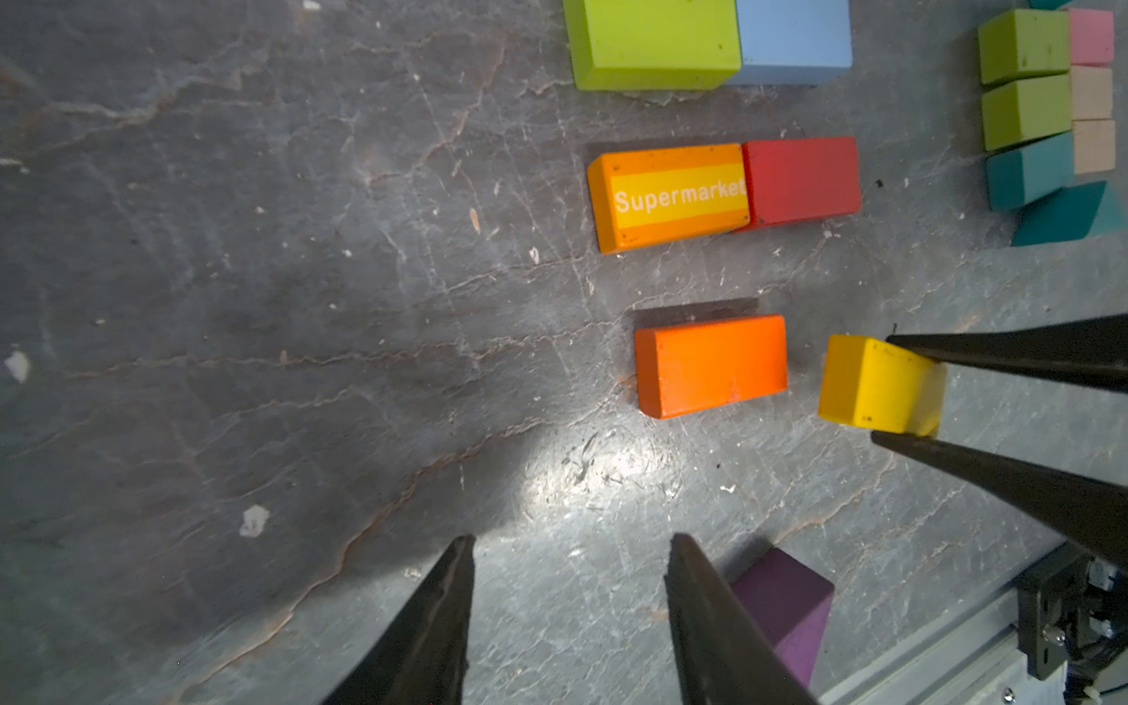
Not the length, the width: how wide is the orange block at (711, 365) (meters)?
0.030
From this vantage point, how far off is the wedge at (787, 604) (meters)?
0.157
Estimate the camera's range to the yellow block at (873, 382). (in meters)
0.139
Can you measure the yellow block at (873, 382) to the wedge at (787, 604) (meters)?
0.089
